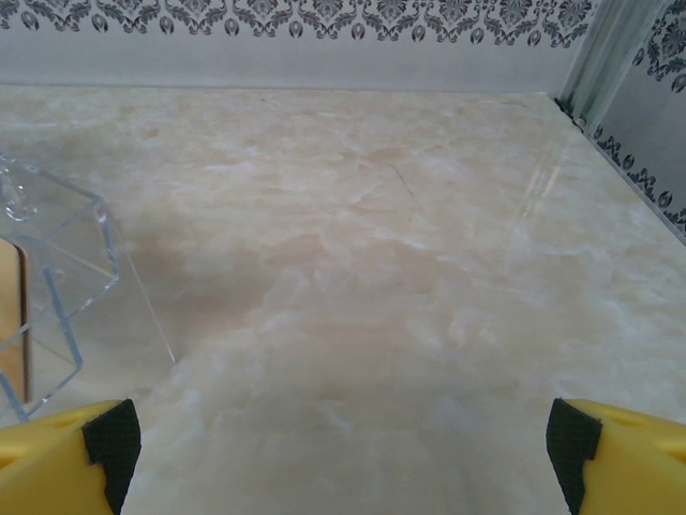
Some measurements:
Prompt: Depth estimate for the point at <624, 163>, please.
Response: 42.0 centimetres.

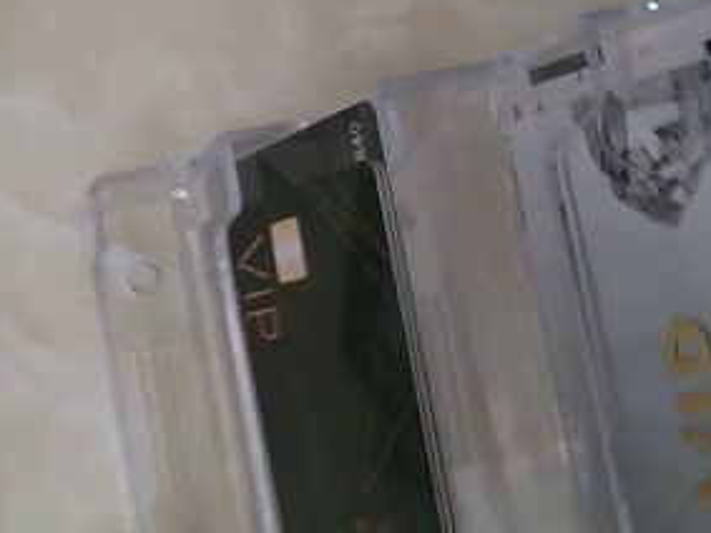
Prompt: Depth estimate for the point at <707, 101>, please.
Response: 13.7 centimetres.

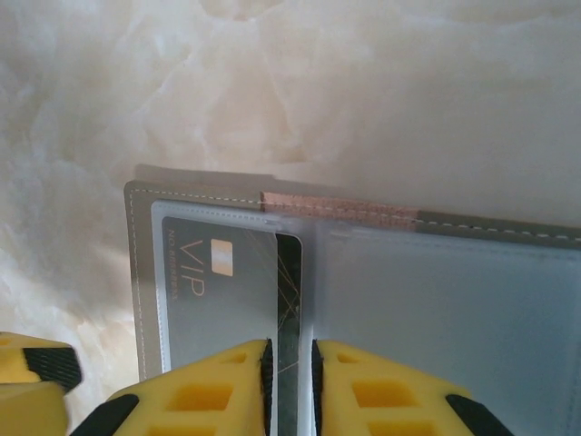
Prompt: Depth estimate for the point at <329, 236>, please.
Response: 9.3 centimetres.

